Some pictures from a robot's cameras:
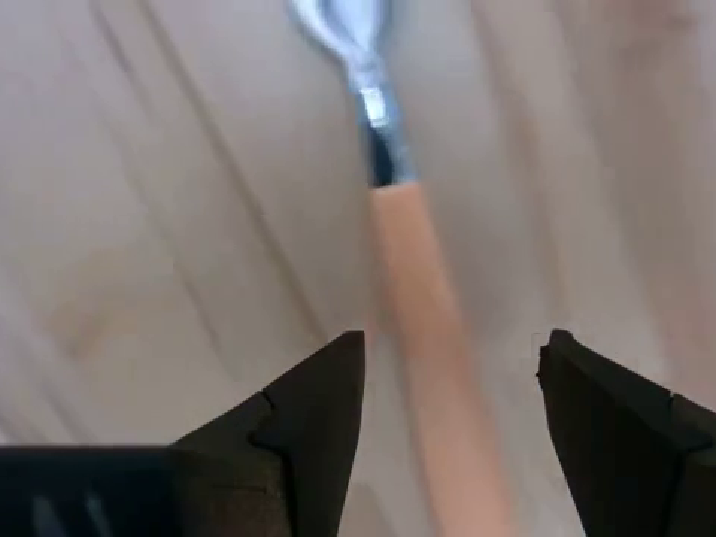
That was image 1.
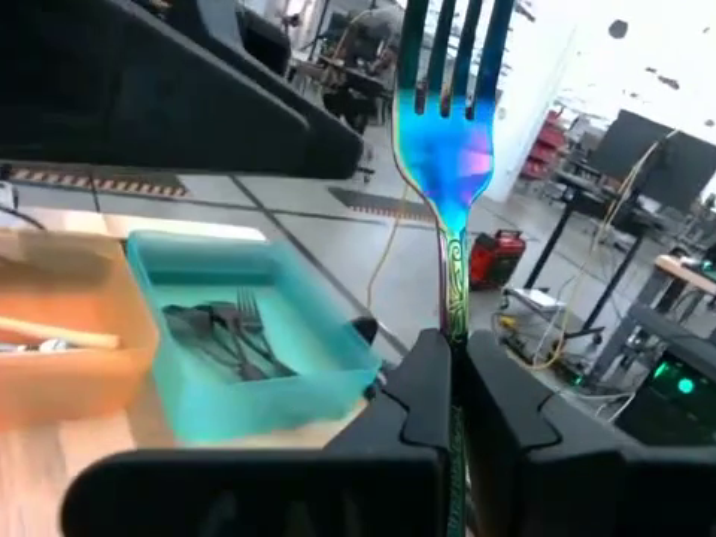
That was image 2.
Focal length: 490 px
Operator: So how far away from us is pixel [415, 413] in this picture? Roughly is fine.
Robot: From where the picture was taken, pixel [415, 413] is about 7 centimetres away.
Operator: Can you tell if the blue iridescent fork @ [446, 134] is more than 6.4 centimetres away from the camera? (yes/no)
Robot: Yes.
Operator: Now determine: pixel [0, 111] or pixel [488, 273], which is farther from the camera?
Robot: From the camera's viewpoint, the farther of pixel [0, 111] and pixel [488, 273] is pixel [488, 273].
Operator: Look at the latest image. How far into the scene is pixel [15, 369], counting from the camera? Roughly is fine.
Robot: The photo places pixel [15, 369] at a depth of 34 centimetres.
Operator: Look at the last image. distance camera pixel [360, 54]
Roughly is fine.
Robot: The distance from the camera to pixel [360, 54] is 483 centimetres.
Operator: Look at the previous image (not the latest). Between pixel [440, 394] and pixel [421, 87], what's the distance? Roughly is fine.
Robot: Straight-line distance, pixel [440, 394] to pixel [421, 87]: 8 centimetres.
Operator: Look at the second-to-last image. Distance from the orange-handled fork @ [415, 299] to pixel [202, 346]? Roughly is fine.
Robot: The actual distance between pixel [202, 346] and the orange-handled fork @ [415, 299] is close to 5 centimetres.
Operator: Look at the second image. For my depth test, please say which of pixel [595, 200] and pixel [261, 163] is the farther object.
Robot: Out of pixel [595, 200] and pixel [261, 163], the one further from the camera is pixel [595, 200].
